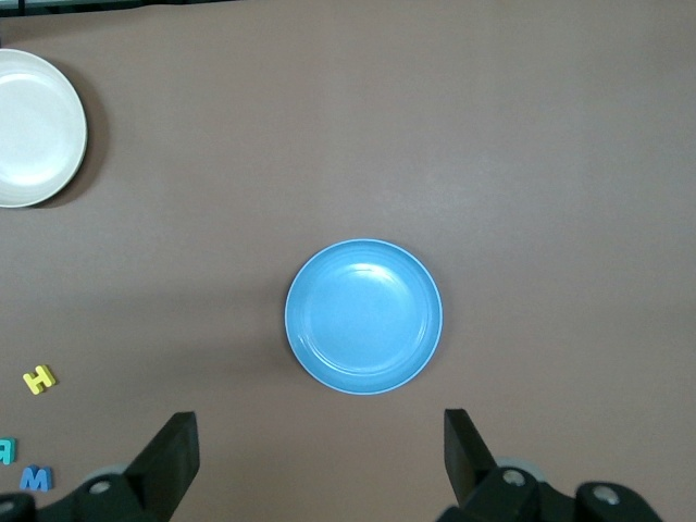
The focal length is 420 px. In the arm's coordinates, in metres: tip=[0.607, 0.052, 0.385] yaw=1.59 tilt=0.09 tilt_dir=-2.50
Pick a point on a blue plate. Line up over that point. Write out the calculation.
Blue plate: at (363, 307)
Going straight down, the gripper lands at: (355, 297)
Offset right in the image: about 0.011 m
Offset up in the image: about -0.013 m
Image right, in the arm's axes = (cos(yaw), sin(yaw)) = (cos(1.59), sin(1.59)) = (-0.019, 1.000)
Image up, in the arm's axes = (-sin(yaw), cos(yaw)) = (-1.000, -0.019)
Move = offset right * image right + offset up * image up = 0.011 * (-0.019, 1.000) + (-0.013) * (-1.000, -0.019) = (0.013, 0.011) m
Goal = tip + move = (0.607, 0.052) + (0.013, 0.011) = (0.620, 0.063) m
Length of the move = sqrt(0.013^2 + 0.011^2) = 0.017 m
Already lined up (within 0.02 m)? 0.017 < 0.02, so yes
